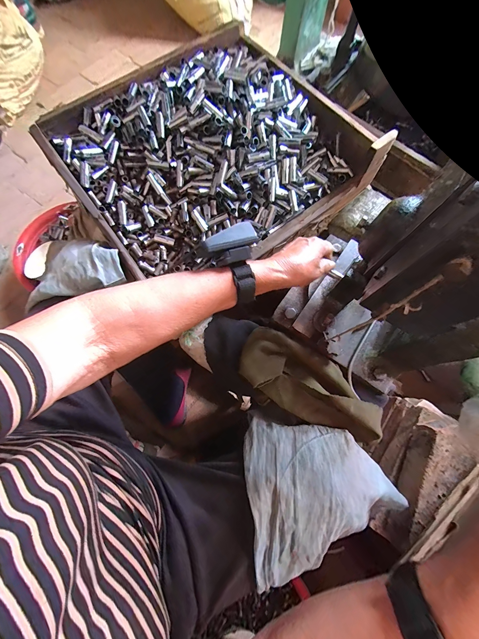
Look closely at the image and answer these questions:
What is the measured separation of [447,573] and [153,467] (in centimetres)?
35.8

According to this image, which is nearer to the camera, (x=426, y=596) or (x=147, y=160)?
(x=426, y=596)

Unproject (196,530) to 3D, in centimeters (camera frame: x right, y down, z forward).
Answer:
(-5.7, 28.2, 34.4)

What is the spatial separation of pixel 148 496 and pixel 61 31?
2032 mm

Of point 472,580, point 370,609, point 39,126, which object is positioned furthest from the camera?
point 39,126

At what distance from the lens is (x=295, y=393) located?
0.400 meters

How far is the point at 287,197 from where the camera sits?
1.473 feet

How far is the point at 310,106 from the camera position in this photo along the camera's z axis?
456 mm

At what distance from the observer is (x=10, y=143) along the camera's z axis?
3.553 ft

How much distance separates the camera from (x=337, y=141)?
1.466ft

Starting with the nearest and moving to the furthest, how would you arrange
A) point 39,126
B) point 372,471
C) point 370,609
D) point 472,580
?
point 472,580 < point 370,609 < point 372,471 < point 39,126

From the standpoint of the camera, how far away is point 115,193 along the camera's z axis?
0.462 metres

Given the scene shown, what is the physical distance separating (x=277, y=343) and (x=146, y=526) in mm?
295

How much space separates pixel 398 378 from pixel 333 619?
788mm

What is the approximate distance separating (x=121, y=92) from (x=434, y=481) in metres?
0.821

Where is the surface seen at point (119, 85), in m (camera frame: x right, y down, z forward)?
(-0.207, -0.402, 0.443)

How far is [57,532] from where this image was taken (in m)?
0.195

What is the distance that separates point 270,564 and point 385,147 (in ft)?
2.003

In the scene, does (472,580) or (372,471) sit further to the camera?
(372,471)

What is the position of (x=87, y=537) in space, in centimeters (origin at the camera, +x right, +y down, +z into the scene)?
(-12.8, 18.4, 21.7)

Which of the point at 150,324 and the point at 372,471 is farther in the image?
the point at 372,471

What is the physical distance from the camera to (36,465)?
8.58 inches

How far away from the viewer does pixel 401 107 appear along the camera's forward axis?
60.3cm
